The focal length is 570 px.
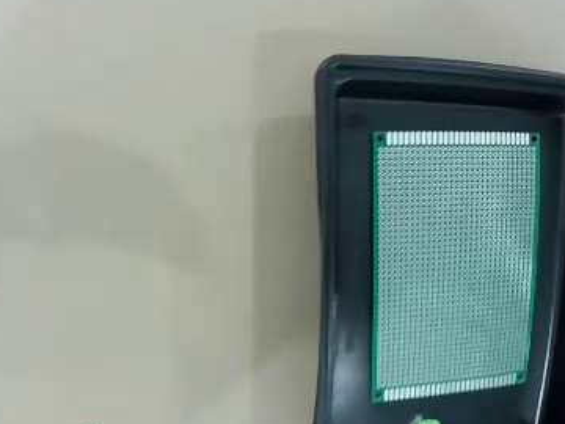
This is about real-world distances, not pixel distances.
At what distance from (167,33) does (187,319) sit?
11.9 centimetres

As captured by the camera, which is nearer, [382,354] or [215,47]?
[215,47]

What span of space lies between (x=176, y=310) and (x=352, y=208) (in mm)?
85

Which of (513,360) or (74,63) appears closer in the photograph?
(74,63)

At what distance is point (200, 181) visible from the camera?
0.226 metres

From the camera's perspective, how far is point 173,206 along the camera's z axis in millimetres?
226

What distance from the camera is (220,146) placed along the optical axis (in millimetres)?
226

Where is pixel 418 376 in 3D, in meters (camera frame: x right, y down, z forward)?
(0.063, 0.074, 0.247)

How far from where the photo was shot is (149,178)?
0.734 ft

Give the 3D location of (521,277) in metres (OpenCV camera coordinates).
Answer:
(0.112, 0.029, 0.247)

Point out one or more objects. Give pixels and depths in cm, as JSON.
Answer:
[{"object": "perforated BCB", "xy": [454, 264], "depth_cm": 24.2}]

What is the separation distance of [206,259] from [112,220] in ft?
0.138

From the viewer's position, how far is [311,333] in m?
0.239

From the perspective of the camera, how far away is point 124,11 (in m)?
0.214

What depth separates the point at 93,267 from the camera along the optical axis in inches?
8.86

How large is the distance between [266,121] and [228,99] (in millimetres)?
18

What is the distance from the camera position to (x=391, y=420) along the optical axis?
248mm
